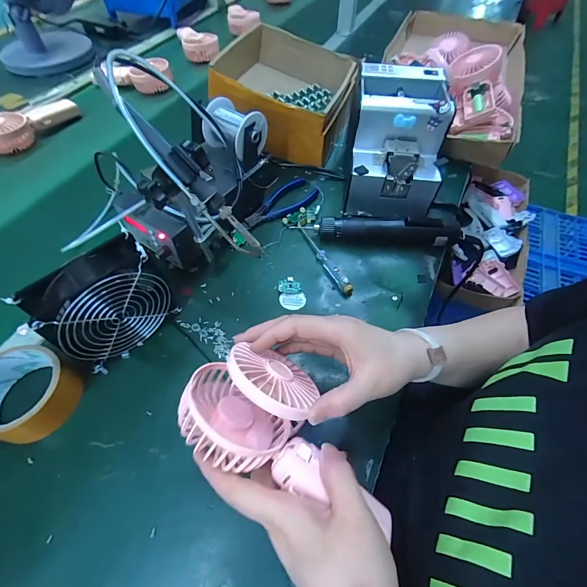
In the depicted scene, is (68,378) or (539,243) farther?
(539,243)

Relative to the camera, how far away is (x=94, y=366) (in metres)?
0.373

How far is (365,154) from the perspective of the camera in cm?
47.3

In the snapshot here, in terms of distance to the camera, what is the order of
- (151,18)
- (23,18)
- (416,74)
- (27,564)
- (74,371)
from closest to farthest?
(27,564) < (74,371) < (416,74) < (23,18) < (151,18)

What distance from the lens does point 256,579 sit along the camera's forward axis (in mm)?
280

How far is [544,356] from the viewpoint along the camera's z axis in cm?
24.6

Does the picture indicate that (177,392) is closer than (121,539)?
No

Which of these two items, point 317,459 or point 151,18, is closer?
point 317,459

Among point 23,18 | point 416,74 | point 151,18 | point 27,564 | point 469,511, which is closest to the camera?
point 469,511

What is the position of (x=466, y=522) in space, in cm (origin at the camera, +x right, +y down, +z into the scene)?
(11.4, 15.1, 21.8)

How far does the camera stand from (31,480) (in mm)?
318

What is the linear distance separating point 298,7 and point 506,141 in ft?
3.317

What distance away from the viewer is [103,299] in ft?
1.069

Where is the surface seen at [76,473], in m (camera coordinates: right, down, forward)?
(-0.211, 0.175, 0.321)

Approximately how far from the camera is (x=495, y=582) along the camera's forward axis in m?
0.186

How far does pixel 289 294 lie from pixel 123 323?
0.197 m

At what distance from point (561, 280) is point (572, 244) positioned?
0.449 ft

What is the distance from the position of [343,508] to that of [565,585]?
0.373 ft

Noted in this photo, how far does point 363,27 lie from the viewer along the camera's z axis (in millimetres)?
968

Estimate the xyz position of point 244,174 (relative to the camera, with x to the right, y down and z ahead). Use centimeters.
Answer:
(-6.8, -16.6, 45.9)

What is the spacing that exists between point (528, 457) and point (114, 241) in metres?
0.395

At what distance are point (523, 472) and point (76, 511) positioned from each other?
0.371 metres

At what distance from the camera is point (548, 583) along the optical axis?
0.170 meters
